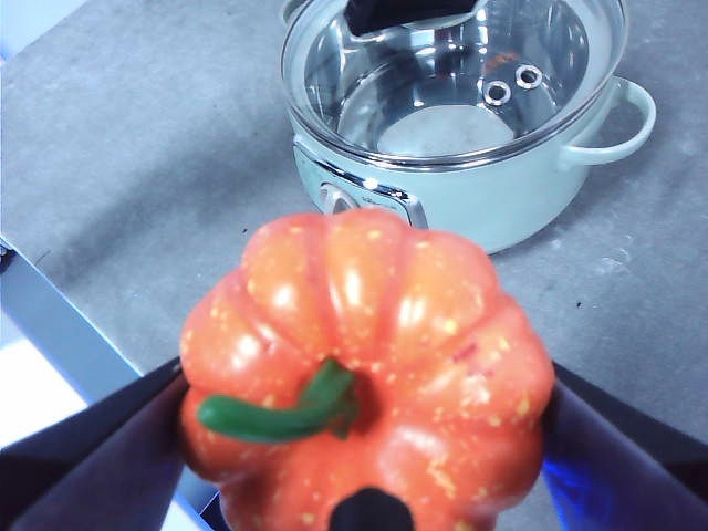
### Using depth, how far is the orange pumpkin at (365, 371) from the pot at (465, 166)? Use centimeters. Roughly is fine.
24 cm.

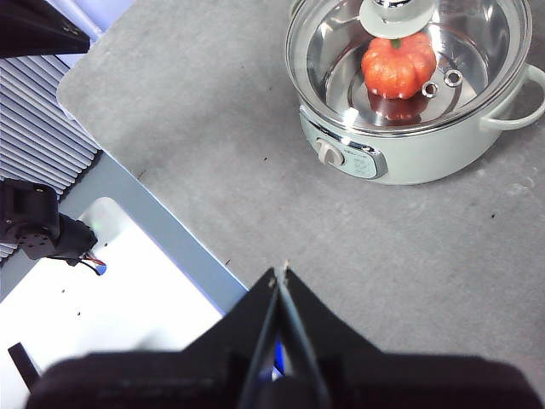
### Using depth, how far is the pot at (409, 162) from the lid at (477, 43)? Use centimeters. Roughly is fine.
18 cm.

